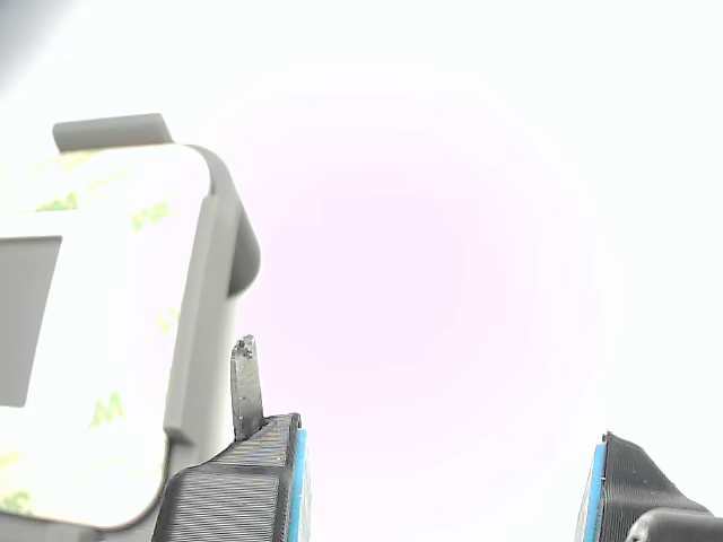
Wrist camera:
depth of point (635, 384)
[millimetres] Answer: 300 mm
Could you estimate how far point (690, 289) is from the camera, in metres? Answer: 0.316 m
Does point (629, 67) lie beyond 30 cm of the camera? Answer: yes
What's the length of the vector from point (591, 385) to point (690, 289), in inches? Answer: 2.6 in
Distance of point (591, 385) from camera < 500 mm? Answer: yes
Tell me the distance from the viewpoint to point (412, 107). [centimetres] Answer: 37.7 cm
